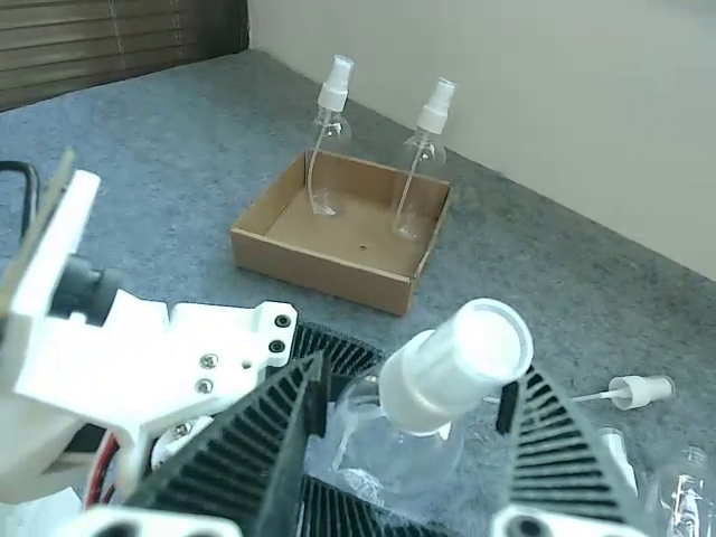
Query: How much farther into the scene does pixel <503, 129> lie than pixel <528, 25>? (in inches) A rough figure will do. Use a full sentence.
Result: Subtracting the depth of pixel <528, 25> from that of pixel <503, 129> gives 3 in.
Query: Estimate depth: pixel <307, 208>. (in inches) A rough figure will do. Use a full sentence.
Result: Pixel <307, 208> lies at roughly 19 in from the camera.
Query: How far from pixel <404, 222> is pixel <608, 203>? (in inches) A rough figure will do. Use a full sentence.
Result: The real-world distance between pixel <608, 203> and pixel <404, 222> is approximately 8 in.
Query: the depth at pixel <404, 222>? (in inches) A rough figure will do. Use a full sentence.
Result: The scene depth at pixel <404, 222> is 19 in.
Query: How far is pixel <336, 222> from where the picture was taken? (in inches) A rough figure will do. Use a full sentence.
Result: The distance between the lens and pixel <336, 222> is 19 in.
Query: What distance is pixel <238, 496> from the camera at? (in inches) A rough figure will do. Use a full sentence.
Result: The scene depth at pixel <238, 496> is 3 in.
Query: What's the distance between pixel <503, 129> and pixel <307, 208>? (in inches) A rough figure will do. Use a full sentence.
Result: The actual distance between pixel <503, 129> and pixel <307, 208> is close to 9 in.
